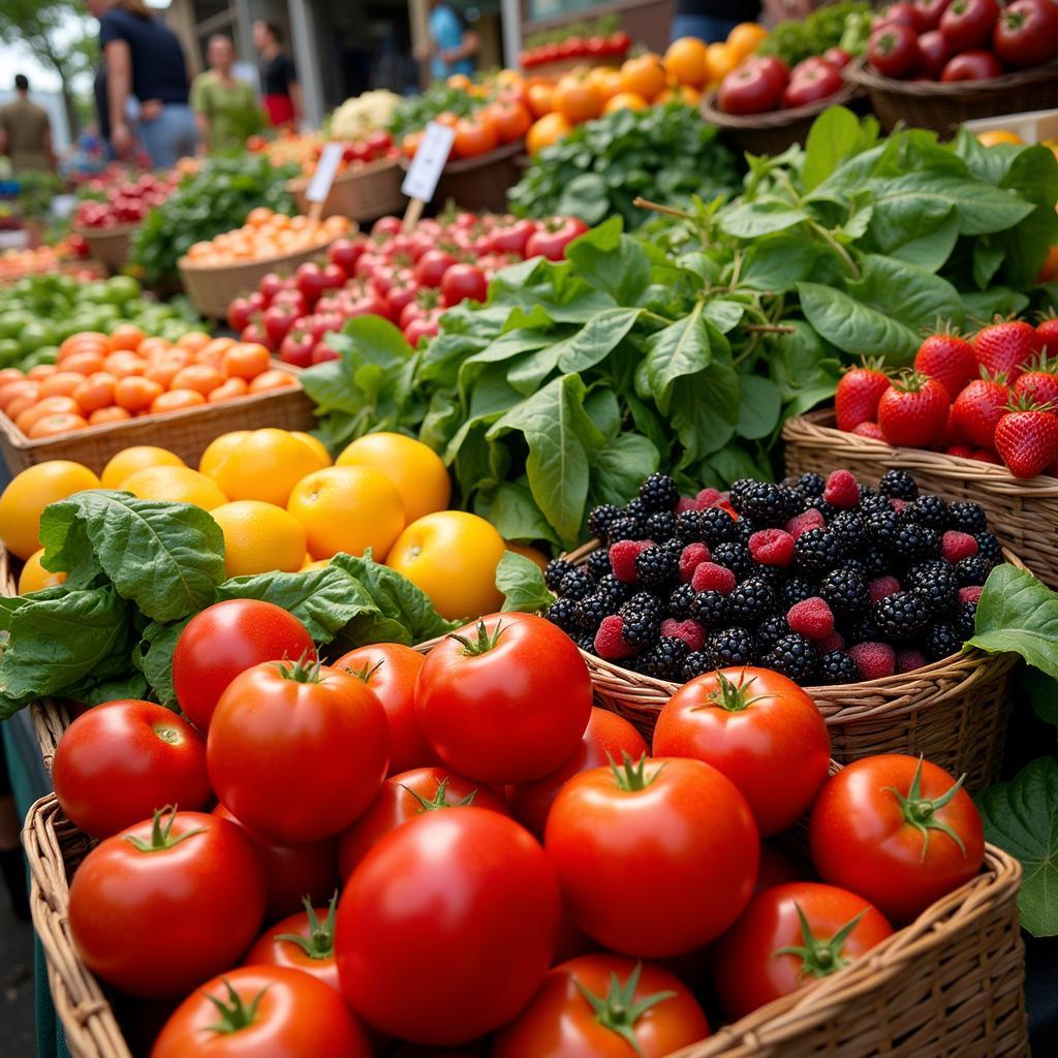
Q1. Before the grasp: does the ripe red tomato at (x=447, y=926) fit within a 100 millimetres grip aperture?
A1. Yes

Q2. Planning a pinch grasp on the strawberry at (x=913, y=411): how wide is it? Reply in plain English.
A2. Best guess: 38 millimetres.

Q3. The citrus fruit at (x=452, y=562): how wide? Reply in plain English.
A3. Around 68 millimetres, I'd say.

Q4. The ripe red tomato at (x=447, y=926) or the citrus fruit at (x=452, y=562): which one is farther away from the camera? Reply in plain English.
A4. The more distant is the citrus fruit.

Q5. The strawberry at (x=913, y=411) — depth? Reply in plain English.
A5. Roughly 767 millimetres from the viewpoint.

